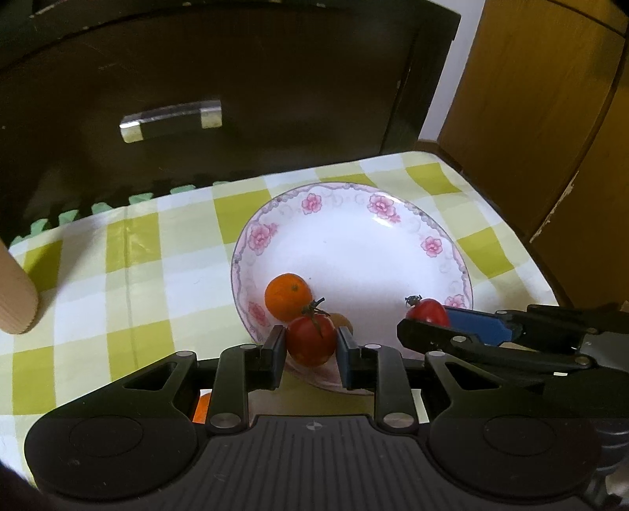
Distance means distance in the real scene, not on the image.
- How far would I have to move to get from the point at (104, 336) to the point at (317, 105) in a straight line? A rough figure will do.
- approx. 27 centimetres
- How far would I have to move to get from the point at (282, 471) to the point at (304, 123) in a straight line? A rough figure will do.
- approx. 28 centimetres
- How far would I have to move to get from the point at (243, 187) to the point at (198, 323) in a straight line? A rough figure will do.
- approx. 15 centimetres
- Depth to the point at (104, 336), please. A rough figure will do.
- approx. 18 centimetres
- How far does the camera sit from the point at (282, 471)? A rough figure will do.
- approx. 5 centimetres
